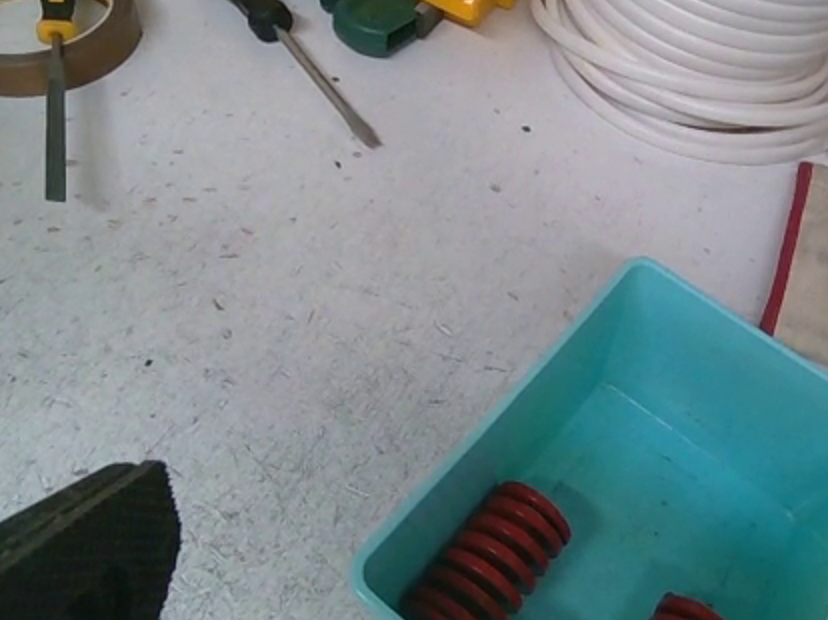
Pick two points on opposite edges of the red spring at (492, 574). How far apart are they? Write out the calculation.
True size: about 2.8 cm
Opposite edges: (448, 542), (523, 596)
Apparent size = sqrt((523 - 448)^2 + (596 - 542)^2) = 92 px
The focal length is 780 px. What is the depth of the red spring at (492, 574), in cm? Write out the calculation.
Distance from the camera = focal length * true size / apparent size = 780 * 2.8 / 92 = 23.7 cm
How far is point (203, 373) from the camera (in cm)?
29.4
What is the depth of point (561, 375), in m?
0.26
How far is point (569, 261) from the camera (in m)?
0.36
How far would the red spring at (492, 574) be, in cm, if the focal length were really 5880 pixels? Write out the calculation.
Distance from the camera = focal length * true size / apparent size = 5880 * 2.8 / 92 = 179.0 cm
